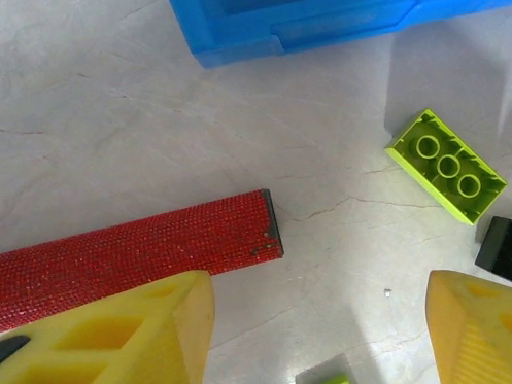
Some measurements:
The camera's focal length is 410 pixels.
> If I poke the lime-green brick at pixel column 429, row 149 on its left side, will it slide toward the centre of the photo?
no
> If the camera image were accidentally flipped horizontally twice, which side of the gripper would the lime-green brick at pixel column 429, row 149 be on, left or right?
right
